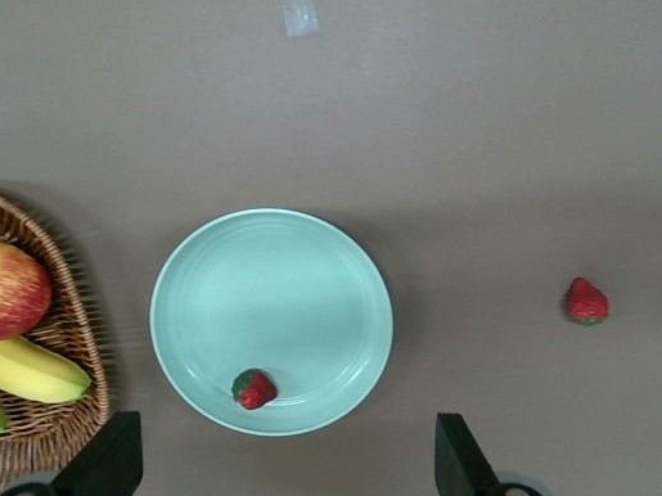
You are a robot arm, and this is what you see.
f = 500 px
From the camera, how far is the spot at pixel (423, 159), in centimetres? Estimated at 40.1 cm.
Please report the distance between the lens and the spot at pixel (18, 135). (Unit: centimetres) 39.5 cm.
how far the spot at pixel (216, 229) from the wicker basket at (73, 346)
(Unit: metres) Approximately 0.166 m.
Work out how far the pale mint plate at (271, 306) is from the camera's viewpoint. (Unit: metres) Roughly 0.425 m.
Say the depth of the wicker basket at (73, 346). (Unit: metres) 0.422 m from the camera.
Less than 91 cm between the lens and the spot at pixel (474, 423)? yes
